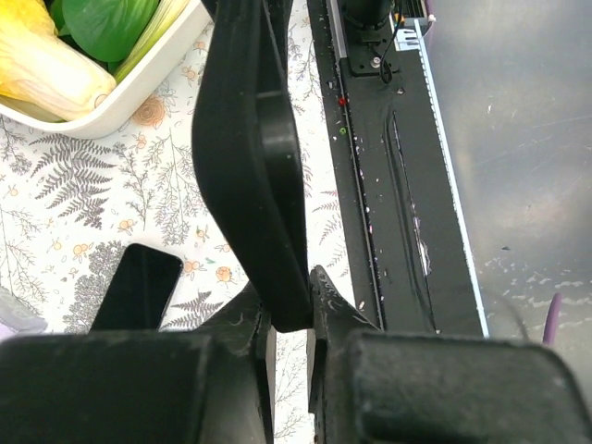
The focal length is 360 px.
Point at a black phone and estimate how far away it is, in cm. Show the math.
Position in the image: (146, 275)
Edges: (110, 283), (165, 306)
Apparent span = √((165 − 110)² + (306 − 283)²) = 60 px
Actual span ≈ 7.0 cm
Distance from the camera = focal length × actual span ÷ apparent span = 360 × 7.0 ÷ 60 = 42.0 cm
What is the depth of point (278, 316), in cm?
10.2
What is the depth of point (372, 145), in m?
0.488
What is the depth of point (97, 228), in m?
0.436
